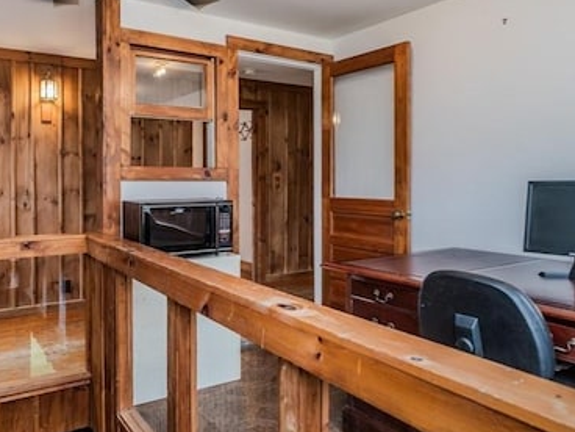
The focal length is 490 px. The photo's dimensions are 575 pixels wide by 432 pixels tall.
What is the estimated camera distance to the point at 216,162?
3.25 m

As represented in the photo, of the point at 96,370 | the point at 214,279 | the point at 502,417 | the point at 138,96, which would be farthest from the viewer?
the point at 138,96

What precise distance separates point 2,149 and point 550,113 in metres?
3.98

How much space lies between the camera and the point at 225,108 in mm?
3271

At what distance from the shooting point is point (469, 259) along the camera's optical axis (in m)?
2.74

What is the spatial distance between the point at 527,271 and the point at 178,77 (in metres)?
2.29

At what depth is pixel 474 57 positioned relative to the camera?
303 cm

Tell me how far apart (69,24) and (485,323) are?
10.7 feet

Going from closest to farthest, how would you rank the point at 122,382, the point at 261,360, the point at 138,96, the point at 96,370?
the point at 122,382, the point at 96,370, the point at 138,96, the point at 261,360

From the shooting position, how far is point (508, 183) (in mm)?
2929

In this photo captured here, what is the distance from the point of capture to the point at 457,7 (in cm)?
308

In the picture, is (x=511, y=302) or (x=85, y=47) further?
(x=85, y=47)

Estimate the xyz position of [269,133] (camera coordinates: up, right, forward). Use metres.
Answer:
(1.01, -0.24, 5.95)

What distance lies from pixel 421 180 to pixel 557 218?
1.16 m

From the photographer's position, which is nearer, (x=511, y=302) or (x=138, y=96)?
(x=511, y=302)

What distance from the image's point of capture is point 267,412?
2821mm

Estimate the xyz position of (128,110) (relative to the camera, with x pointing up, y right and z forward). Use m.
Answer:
(0.64, -0.97, 2.86)

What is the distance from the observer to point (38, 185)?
409cm

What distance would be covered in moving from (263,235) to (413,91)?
308 centimetres

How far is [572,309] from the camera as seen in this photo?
5.75 feet

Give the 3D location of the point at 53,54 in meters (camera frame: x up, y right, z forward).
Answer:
(1.42, -2.06, 4.05)

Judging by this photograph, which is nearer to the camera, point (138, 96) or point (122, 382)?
point (122, 382)

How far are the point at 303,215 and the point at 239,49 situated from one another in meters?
3.25
